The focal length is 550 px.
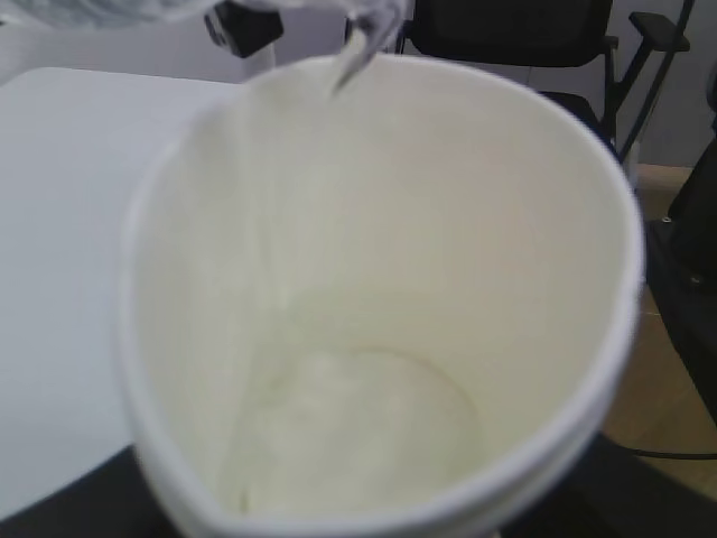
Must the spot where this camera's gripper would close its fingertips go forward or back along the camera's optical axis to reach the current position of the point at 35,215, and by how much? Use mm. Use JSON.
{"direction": "forward", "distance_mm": 338}

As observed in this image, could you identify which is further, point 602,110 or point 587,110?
point 602,110

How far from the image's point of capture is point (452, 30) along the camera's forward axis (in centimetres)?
143.5

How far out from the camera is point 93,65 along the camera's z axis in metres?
0.819

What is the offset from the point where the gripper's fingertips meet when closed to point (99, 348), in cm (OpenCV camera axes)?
(-16.6, 3.0, 23.0)

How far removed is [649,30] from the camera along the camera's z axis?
1.234 metres

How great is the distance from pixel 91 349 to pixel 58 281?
0.077 metres

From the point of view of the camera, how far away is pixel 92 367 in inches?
13.34

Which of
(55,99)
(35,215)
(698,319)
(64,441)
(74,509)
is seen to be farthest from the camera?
(55,99)

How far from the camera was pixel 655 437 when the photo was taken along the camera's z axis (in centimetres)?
111.9

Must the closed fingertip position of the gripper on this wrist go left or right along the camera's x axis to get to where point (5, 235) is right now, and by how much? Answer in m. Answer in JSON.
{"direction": "left", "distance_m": 0.280}

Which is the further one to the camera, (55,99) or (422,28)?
(422,28)

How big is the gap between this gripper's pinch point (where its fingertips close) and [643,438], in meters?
1.201

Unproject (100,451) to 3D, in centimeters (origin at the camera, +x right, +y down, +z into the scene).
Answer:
(-13.7, 10.7, 29.6)

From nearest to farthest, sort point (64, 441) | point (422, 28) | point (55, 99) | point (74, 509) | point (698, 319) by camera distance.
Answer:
point (74, 509), point (64, 441), point (698, 319), point (55, 99), point (422, 28)

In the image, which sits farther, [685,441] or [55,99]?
[685,441]

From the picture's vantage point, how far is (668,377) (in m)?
1.232

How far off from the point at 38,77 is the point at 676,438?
126.0 centimetres

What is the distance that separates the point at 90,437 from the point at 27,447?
3.1cm

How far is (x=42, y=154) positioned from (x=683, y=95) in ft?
5.998

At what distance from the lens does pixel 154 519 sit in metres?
0.063

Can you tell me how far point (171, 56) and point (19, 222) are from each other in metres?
0.603

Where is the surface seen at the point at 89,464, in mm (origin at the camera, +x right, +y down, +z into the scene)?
(-140, 111, 289)

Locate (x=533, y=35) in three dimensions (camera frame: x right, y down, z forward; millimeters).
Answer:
(451, -554, 1429)

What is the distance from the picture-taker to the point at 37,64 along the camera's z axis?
73.1 centimetres

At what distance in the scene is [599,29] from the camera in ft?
4.653

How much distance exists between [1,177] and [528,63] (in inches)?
52.33
